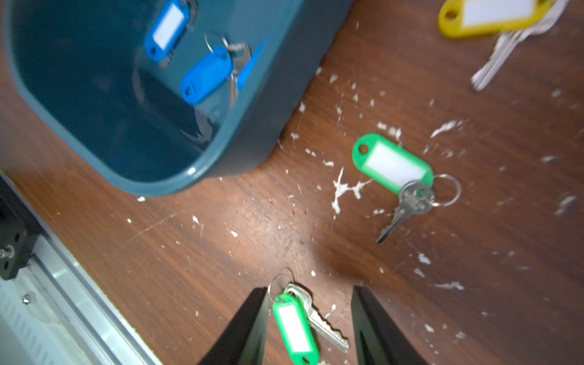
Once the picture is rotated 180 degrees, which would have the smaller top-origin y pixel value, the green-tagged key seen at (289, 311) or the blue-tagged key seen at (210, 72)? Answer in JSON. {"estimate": "the green-tagged key"}
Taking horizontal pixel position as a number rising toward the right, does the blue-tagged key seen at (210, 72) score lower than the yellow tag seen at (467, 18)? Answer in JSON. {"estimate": "yes"}
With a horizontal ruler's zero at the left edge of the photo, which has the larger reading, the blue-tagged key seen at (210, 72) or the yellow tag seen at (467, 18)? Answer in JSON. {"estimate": "the yellow tag"}
